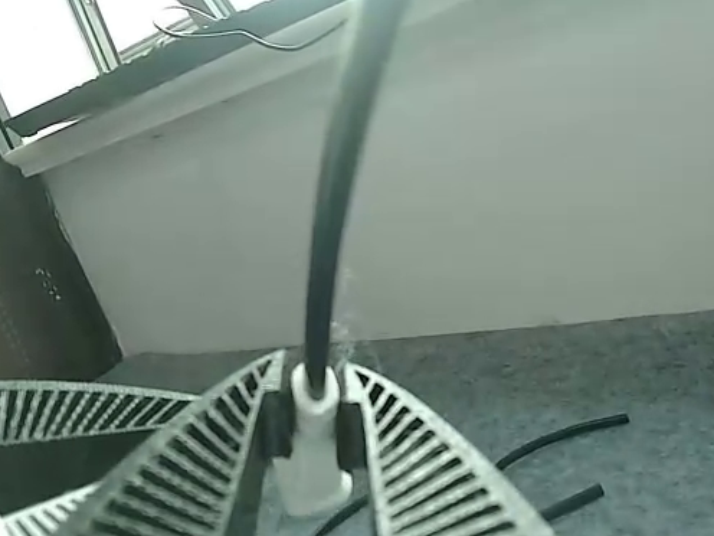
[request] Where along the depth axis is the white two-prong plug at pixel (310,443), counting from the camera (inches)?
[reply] approx. 4.7 in
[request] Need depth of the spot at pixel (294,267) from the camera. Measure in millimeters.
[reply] approx. 586 mm
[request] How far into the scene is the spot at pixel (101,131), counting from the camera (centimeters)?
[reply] approx. 60.9 cm
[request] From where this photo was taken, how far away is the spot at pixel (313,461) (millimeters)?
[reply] approx. 122 mm
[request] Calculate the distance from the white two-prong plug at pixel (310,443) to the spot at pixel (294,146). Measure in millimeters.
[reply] approx. 433 mm
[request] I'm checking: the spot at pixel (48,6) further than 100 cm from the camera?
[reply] nope
